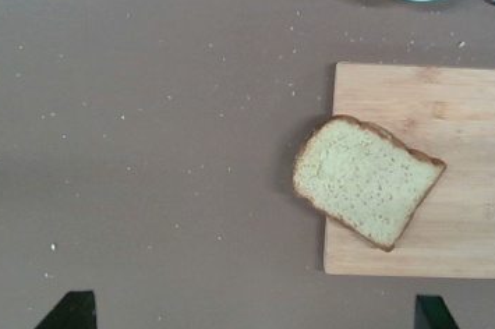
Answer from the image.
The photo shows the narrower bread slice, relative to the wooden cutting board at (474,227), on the left.
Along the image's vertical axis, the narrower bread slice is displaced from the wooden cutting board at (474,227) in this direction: up.
